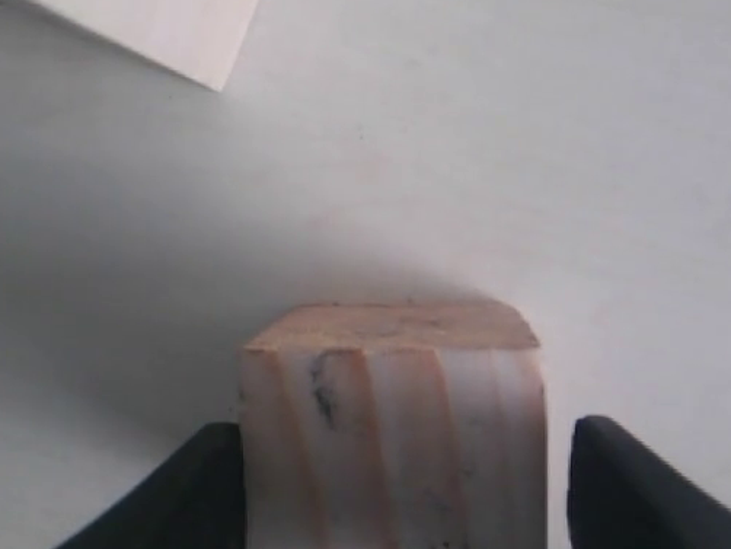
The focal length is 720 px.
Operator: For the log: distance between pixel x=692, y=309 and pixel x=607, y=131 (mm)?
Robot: Around 44 mm.
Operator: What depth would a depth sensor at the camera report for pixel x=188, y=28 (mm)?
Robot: About 129 mm from the camera.
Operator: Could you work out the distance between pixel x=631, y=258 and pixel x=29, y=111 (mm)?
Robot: Just about 142 mm.
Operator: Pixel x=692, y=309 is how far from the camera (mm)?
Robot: 159 mm from the camera.
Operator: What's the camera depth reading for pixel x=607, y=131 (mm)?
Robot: 158 mm.
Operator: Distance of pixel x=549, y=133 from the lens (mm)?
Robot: It's 159 mm away.
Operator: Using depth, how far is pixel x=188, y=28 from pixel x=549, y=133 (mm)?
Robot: About 79 mm apart.
